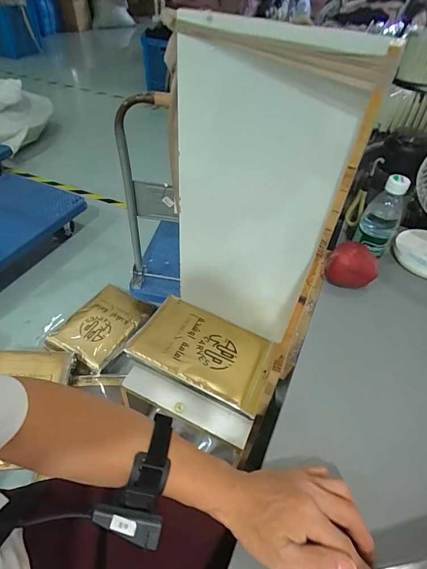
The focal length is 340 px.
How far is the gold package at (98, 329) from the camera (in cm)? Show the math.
Opposite edges: (45, 344), (150, 307)
Actual size ≈ 41.3 cm
Size in pixels = √((150 - 45)² + (344 - 307)²) = 111 px
Distance from the camera = focal length · actual size / size in pixels = 340 · 41.3 / 111 = 126.5 cm
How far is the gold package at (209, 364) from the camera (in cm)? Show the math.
Opposite edges: (139, 329), (271, 396)
Actual size ≈ 40.5 cm
Size in pixels = √((271 - 139)² + (396 - 329)²) = 148 px
Distance from the camera = focal length · actual size / size in pixels = 340 · 40.5 / 148 = 93.0 cm
